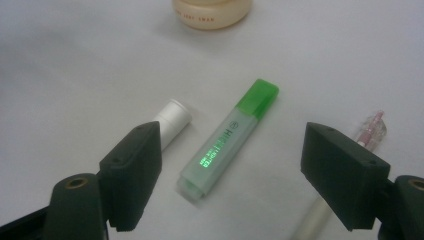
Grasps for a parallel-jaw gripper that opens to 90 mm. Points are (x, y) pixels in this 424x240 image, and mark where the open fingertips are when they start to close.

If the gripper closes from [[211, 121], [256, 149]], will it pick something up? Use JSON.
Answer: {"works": true}

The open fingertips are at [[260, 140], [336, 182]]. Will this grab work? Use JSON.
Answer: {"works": false, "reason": "misses"}

